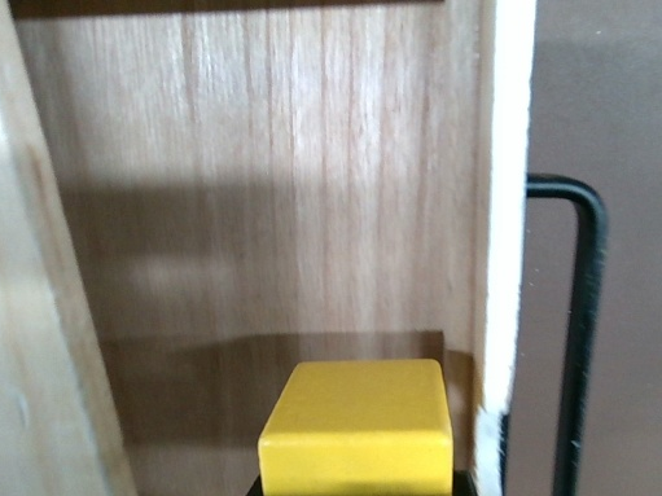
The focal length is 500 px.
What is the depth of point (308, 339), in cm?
19.6
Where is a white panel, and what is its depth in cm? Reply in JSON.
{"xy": [509, 209], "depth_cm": 15.7}
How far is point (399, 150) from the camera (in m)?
0.158
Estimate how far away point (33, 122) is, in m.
0.172
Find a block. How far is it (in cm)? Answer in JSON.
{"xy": [358, 468], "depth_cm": 12.7}
